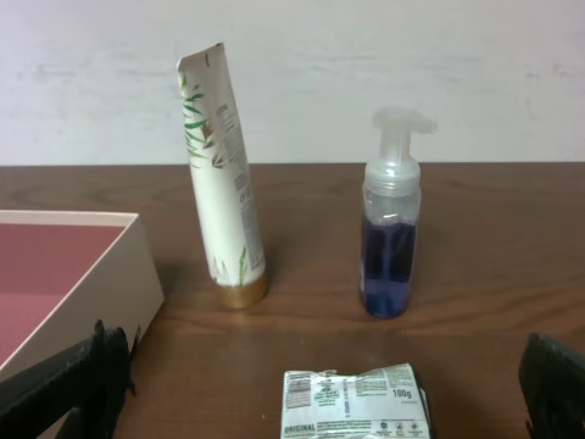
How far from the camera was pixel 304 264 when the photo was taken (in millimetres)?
401

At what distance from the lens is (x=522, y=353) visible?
11.28 inches

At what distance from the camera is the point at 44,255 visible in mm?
356

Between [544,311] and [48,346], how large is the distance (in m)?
0.361

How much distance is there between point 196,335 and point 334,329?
112 mm

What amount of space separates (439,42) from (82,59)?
0.492m

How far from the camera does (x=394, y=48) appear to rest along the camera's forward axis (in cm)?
51.4

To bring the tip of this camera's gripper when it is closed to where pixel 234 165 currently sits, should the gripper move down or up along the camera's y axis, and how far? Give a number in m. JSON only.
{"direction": "up", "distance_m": 0.074}

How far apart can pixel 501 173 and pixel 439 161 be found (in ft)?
0.297

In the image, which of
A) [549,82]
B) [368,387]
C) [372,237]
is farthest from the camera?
[549,82]

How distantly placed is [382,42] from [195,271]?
0.374 meters

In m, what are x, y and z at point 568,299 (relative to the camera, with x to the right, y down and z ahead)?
(0.244, 0.071, 0.329)

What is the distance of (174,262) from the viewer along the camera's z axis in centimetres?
41.7

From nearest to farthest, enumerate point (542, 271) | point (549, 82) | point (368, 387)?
1. point (368, 387)
2. point (542, 271)
3. point (549, 82)

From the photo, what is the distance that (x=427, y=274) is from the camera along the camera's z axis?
37.2 cm

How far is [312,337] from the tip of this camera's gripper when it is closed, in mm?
231

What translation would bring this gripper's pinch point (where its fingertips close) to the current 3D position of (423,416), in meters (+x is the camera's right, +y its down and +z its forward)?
(0.069, 0.080, 0.129)

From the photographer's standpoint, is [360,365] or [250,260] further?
[250,260]

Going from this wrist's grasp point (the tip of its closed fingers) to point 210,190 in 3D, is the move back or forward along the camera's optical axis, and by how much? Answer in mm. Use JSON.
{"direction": "forward", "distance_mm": 195}

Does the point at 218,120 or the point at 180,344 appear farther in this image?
the point at 180,344

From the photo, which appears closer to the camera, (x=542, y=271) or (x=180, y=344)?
(x=180, y=344)

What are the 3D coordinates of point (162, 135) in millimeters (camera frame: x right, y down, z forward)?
(-197, -128, 621)

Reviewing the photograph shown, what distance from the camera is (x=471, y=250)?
1.310 ft

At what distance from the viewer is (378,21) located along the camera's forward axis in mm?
500

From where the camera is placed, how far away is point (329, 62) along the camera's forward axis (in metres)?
0.535

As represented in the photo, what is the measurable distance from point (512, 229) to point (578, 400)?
40.7cm

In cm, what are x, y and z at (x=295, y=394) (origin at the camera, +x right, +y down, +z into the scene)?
(0.2, 10.8, 24.4)
